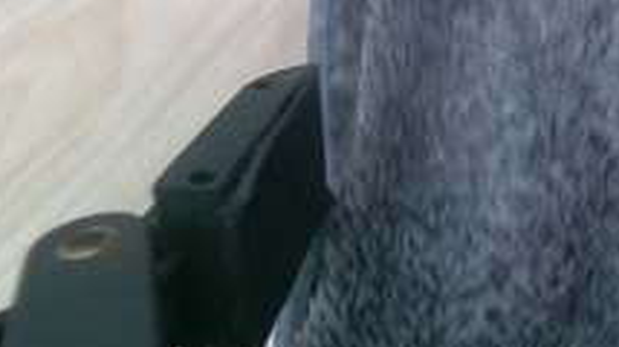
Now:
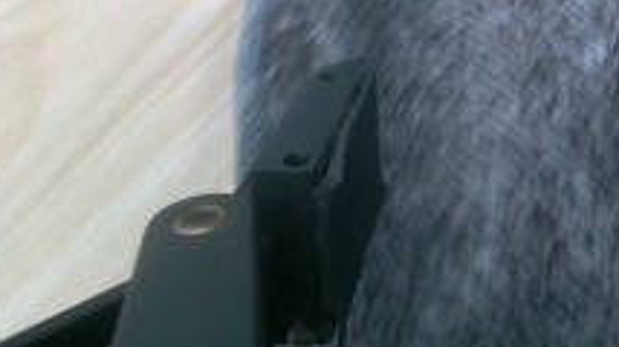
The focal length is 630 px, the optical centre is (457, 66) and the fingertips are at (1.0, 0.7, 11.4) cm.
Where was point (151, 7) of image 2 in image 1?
out of view
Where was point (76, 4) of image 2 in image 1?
out of view
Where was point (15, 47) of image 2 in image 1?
[101, 7]
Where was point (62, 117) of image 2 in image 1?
[149, 67]
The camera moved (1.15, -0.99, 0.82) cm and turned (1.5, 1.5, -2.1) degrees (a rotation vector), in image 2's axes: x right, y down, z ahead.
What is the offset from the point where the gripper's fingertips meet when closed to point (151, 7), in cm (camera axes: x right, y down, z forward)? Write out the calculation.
Same point in image 1: out of view, so can't triangulate
Depth ~ 15.4 cm
Right of the camera = (x - centre x) * depth / focal length = (151 - 457) * 15.4 / 630 = -7.5 cm
Down from the camera = (y - centre y) * depth / focal length = (7 - 66) * 15.4 / 630 = -1.4 cm
From the fingertips = (right, down, depth) - fingertips = (-7.5, -1.4, 15.4) - (1.0, 0.7, 11.4) = (-8.5, -2.1, 4.0) cm
If I closed now, would that point be between the fingertips? no
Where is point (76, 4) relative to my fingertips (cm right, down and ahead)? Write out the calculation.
Same point in image 1: out of view, so can't triangulate
Depth ~ 15.5 cm
Right of the camera = (x - centre x) * depth / focal length = (76 - 457) * 15.5 / 630 = -9.4 cm
Down from the camera = (y - centre y) * depth / focal length = (4 - 66) * 15.5 / 630 = -1.5 cm
From the fingertips = (right, down, depth) - fingertips = (-9.4, -1.5, 15.5) - (1.0, 0.7, 11.4) = (-10.4, -2.2, 4.1) cm
If I closed now, would that point be between the fingertips? no
